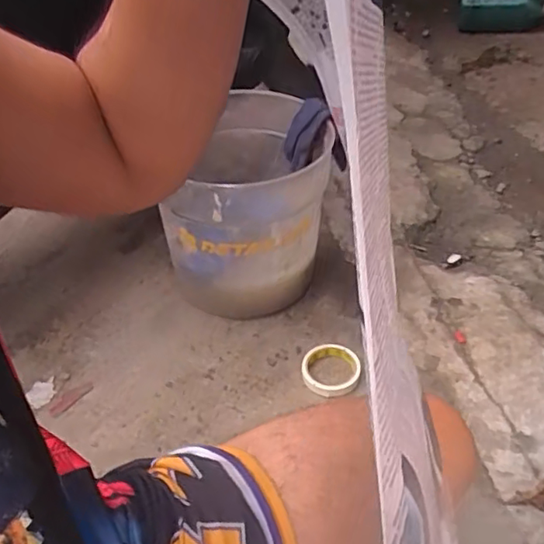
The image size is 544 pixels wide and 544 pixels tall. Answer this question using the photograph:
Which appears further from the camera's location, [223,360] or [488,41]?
[488,41]

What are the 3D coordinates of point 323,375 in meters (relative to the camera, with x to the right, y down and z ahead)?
(0.083, 0.165, 0.928)

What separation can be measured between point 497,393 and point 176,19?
2.476 feet

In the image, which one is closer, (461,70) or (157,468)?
(157,468)

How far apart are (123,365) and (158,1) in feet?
2.514

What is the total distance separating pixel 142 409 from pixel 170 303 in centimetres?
22.9

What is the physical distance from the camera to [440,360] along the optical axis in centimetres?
93.1

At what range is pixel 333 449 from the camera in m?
0.506

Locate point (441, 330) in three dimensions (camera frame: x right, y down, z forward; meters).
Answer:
(0.281, 0.096, 0.964)

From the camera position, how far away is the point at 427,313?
99.4 cm

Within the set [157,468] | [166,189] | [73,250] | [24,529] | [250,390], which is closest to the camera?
[24,529]

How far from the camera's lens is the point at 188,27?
0.303 metres

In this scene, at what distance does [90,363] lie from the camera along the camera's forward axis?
38.96 inches

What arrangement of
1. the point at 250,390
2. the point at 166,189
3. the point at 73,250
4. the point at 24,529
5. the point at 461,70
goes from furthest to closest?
the point at 461,70
the point at 73,250
the point at 250,390
the point at 166,189
the point at 24,529

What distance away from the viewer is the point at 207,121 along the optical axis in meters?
0.377

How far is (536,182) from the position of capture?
4.190 ft

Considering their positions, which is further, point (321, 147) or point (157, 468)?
point (321, 147)

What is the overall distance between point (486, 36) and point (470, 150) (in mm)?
594

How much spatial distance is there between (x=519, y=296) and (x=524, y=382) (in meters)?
0.187

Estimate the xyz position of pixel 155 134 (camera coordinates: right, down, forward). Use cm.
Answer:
(-7.3, -8.7, 36.3)

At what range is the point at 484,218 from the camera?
1.187m

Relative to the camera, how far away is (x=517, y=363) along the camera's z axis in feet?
2.949

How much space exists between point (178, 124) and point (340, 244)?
833mm
